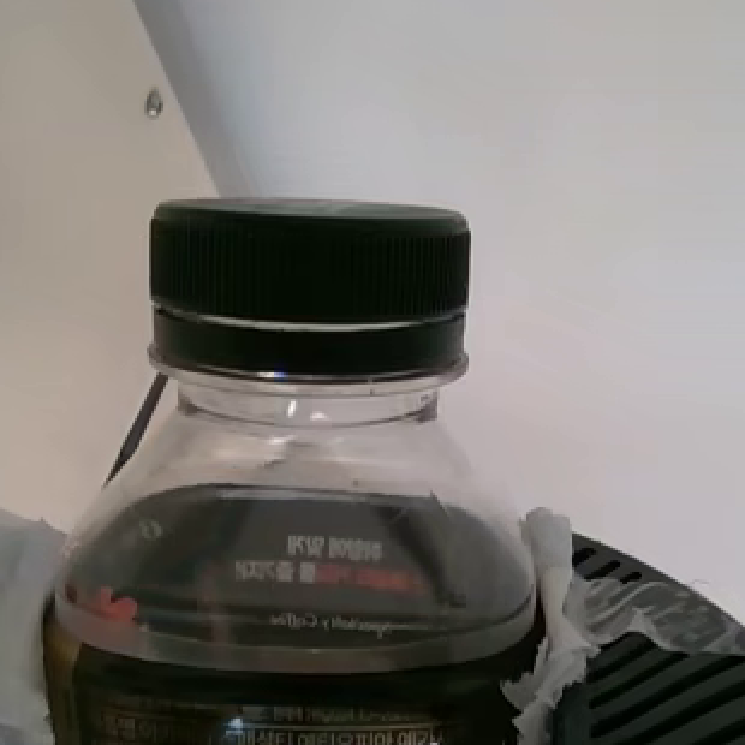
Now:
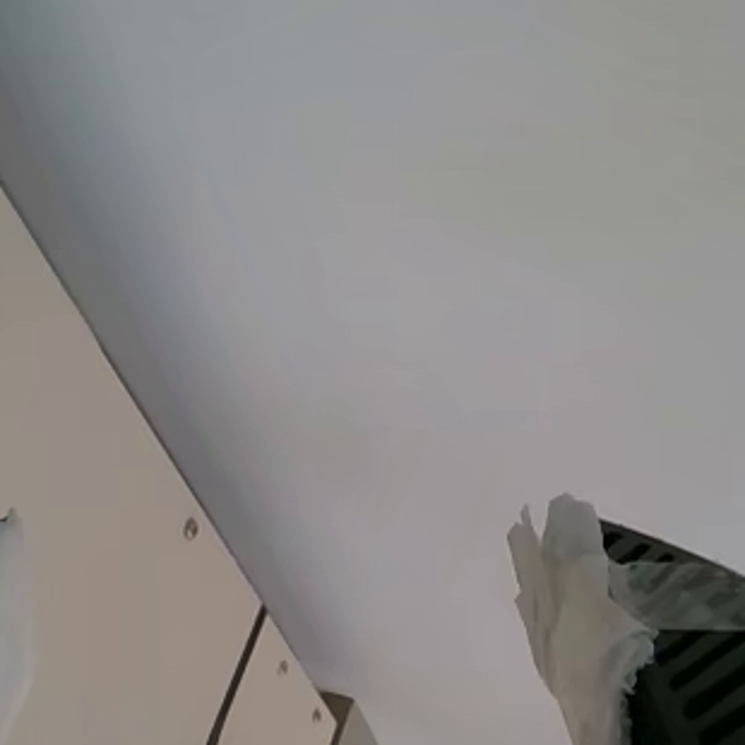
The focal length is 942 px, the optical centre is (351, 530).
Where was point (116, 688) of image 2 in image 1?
[41, 260]
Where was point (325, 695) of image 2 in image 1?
hidden
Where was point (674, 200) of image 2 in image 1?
out of view
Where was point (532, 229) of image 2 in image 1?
out of view
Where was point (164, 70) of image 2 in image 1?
out of view
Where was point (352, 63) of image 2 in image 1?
out of view
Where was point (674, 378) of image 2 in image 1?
out of view
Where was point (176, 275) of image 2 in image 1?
out of view
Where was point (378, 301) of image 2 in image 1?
out of view
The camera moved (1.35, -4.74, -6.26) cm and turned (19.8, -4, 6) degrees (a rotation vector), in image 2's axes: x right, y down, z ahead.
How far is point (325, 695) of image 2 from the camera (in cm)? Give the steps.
In image 1: hidden, so can't triangulate
Depth by eye ~ 104.6 cm
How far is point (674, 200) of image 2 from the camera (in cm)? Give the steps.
In image 1: out of view, so can't triangulate
Depth by eye ~ 37.0 cm
